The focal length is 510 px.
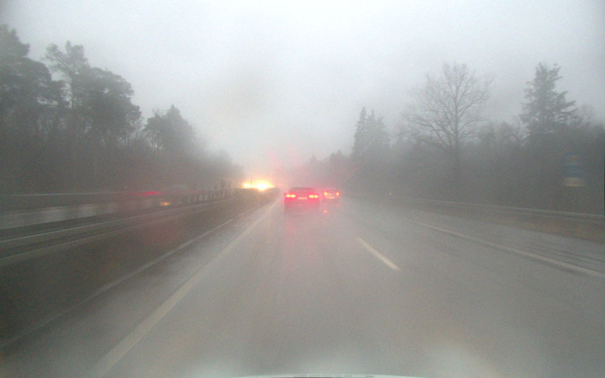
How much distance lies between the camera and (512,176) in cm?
1948

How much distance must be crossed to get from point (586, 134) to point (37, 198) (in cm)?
1810

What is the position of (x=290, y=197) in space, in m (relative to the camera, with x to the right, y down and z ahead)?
(-0.86, 0.53, 25.34)

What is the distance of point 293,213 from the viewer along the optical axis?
2517 cm

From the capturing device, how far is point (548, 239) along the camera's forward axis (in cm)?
1903

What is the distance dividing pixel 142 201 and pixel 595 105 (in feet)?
52.0

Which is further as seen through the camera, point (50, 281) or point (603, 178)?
point (603, 178)

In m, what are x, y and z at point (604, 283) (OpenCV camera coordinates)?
(10.54, 3.28, 18.04)

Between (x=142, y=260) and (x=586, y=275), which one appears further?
(x=586, y=275)

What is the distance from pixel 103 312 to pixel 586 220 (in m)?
17.6

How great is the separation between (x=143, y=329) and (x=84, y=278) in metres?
1.45

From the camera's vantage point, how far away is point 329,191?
172ft

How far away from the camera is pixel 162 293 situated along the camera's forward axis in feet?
23.9

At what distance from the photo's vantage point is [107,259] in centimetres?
901

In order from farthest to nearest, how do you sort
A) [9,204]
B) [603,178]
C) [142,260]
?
[603,178] > [142,260] > [9,204]

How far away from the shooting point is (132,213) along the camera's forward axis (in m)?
11.2

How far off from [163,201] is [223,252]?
3.94m

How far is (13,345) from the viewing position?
15.1 ft

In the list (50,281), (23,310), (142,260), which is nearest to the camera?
(23,310)

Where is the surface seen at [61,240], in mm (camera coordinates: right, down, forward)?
(-3765, 795, 7798)

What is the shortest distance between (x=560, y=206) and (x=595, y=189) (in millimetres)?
1280

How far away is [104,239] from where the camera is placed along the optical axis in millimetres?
9391
